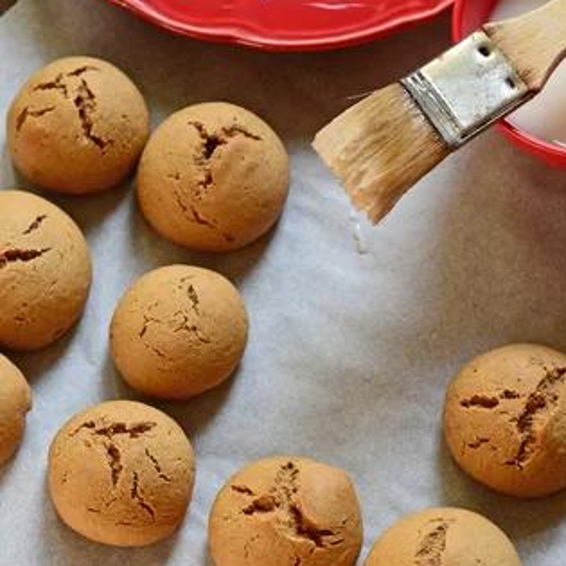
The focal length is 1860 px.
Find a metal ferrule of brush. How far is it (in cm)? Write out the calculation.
Position in the image: (466, 88)
Edge pixels: (421, 108), (514, 69)
Size in the image = sqrt((514 - 421)**2 + (108 - 69)**2) = 101 px
Real size ~ 2.9 cm
Distance from the camera = focal length * real size / size in the image = 1860 * 2.9 / 101 = 53.4 cm
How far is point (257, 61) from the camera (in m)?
0.61
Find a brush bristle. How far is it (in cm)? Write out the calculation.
Position in the image: (380, 150)
Edge pixels: (347, 193), (414, 101)
Size in the image = sqrt((414 - 347)**2 + (193 - 101)**2) = 114 px
Real size ~ 3.2 cm
Distance from the camera = focal length * real size / size in the image = 1860 * 3.2 / 114 = 52.2 cm
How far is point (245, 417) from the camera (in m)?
0.57
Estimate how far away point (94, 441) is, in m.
0.55
